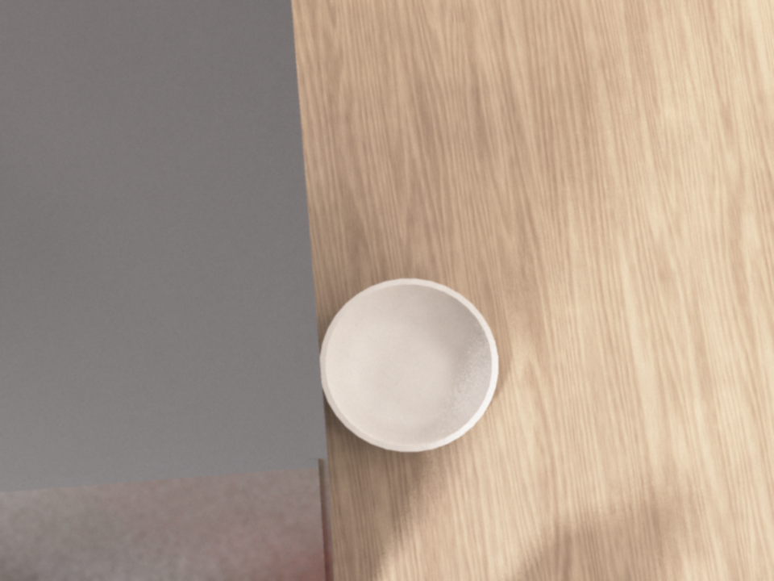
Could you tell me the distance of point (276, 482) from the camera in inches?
54.26

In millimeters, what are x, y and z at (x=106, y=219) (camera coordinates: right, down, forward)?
(-111, -28, 1384)

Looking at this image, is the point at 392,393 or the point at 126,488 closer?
the point at 126,488

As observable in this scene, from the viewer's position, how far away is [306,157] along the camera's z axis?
74.04 inches

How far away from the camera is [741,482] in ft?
6.019

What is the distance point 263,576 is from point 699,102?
45.5 cm

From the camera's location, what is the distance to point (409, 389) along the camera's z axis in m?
1.843

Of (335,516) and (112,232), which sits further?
(335,516)

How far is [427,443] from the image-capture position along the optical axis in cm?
181.5

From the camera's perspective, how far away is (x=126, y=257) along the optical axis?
4.529ft

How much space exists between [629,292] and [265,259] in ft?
1.683

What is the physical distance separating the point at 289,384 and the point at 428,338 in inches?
19.17

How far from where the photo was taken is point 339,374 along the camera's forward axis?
183.5 cm

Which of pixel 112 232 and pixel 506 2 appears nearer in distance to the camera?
pixel 112 232

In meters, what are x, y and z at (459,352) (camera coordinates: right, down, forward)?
(0.038, 0.033, 1.846)

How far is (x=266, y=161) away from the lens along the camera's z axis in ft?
4.564

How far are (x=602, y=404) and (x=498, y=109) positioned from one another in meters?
0.172
